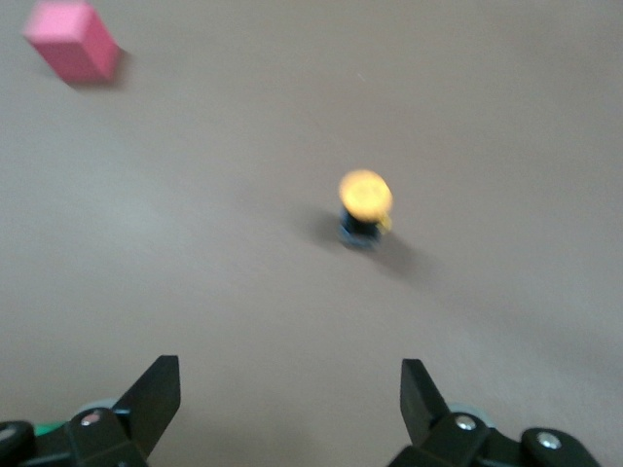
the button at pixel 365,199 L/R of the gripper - Right.
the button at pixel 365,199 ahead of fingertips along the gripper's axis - 118 mm.
